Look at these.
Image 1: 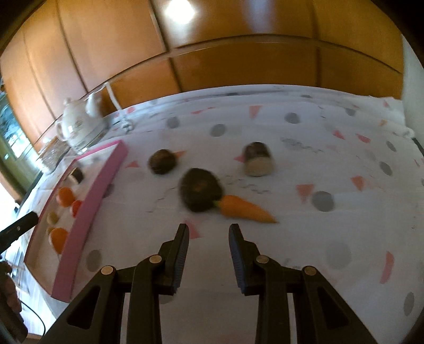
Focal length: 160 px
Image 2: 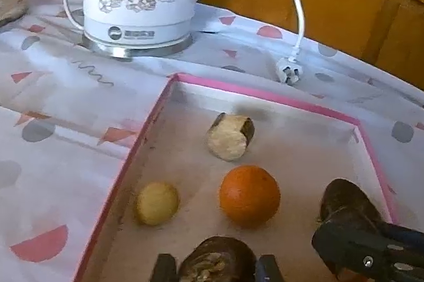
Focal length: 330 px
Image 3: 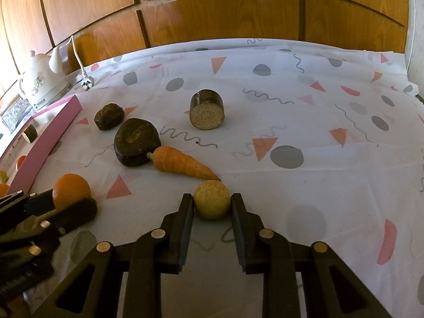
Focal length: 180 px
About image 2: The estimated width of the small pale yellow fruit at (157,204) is 1.1 inches.
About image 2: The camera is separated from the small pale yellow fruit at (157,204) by 7.4 inches.
